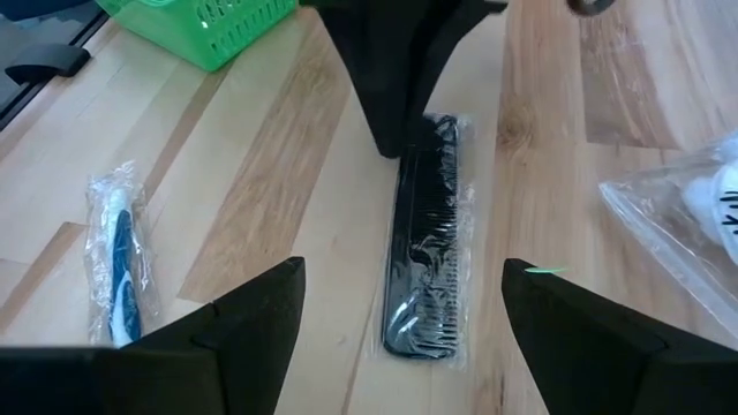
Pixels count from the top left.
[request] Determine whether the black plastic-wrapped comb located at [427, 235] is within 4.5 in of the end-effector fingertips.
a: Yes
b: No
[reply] a
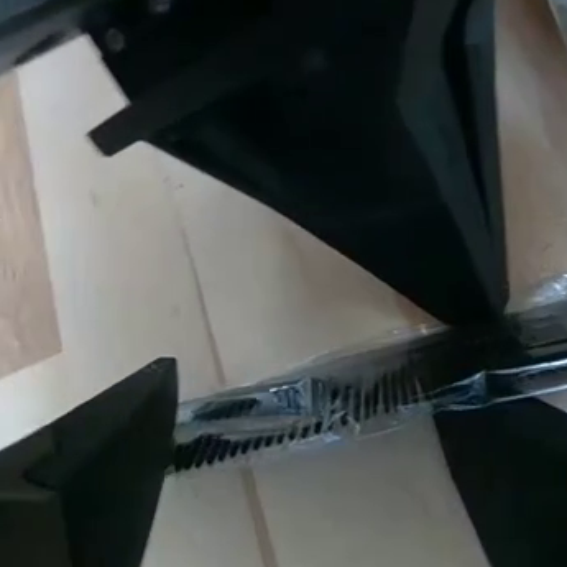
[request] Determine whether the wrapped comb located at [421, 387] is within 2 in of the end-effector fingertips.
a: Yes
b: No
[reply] a
